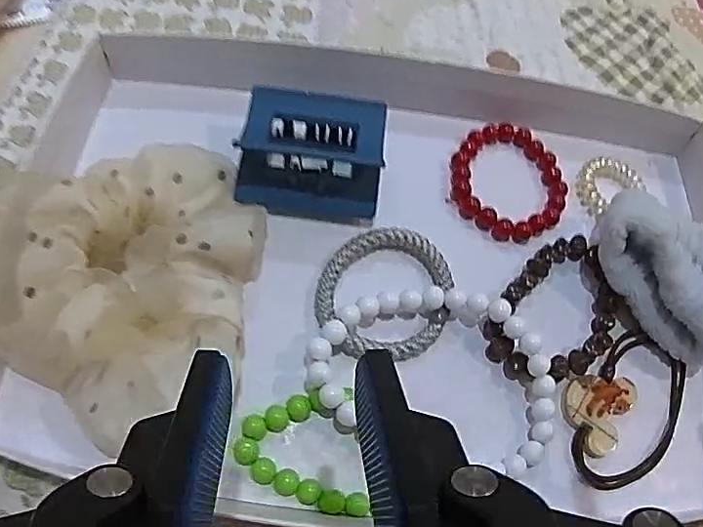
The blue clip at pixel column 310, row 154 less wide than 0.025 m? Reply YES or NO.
NO

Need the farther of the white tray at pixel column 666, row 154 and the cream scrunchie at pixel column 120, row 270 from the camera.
the white tray

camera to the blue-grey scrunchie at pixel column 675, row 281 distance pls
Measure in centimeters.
21.8 cm

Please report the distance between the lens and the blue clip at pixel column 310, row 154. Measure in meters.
0.253 m

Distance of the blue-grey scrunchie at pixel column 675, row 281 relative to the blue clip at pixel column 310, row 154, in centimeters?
16.8 cm

